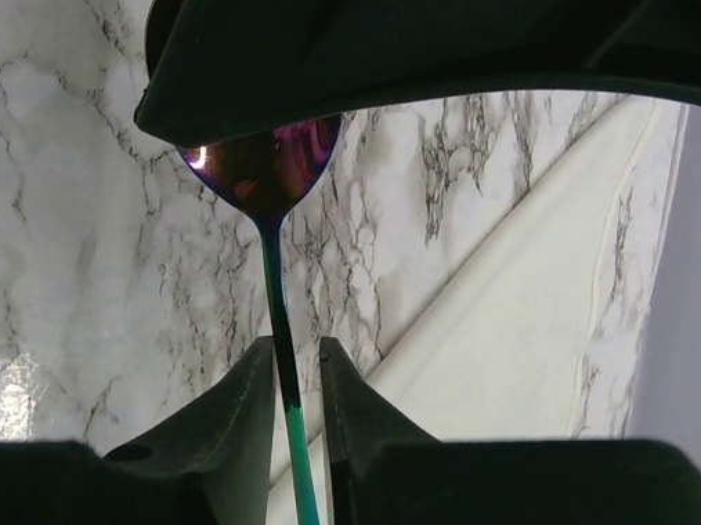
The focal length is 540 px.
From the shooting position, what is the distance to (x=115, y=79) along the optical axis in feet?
0.683

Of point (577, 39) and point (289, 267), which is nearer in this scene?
point (577, 39)

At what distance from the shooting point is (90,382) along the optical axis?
0.214 meters

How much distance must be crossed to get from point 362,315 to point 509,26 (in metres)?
0.223

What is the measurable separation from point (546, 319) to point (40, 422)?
0.353 m

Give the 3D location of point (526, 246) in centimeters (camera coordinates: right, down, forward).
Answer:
(12.5, -1.1, 39.7)

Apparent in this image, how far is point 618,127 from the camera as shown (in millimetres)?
465

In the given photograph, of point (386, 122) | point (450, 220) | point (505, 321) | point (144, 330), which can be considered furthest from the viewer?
point (505, 321)

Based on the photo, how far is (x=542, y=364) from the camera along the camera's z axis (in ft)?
1.415

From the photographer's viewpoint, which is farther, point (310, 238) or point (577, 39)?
point (310, 238)

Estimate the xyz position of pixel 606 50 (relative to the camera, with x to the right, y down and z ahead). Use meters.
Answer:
(0.043, -0.036, 0.094)

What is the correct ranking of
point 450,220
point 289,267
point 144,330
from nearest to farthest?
point 144,330
point 289,267
point 450,220

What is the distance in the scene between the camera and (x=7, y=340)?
0.634 feet

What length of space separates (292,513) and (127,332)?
0.137m

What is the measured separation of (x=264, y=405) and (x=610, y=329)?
0.467m

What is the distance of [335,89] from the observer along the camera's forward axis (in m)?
0.105

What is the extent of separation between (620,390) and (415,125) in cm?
37.0

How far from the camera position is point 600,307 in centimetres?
48.3

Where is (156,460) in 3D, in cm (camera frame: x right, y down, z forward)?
(-2.5, 2.5, 6.7)

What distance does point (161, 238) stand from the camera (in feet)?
0.745

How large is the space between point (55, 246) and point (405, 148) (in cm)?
19.1

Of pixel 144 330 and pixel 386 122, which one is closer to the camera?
pixel 144 330

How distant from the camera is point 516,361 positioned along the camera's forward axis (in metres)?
0.406
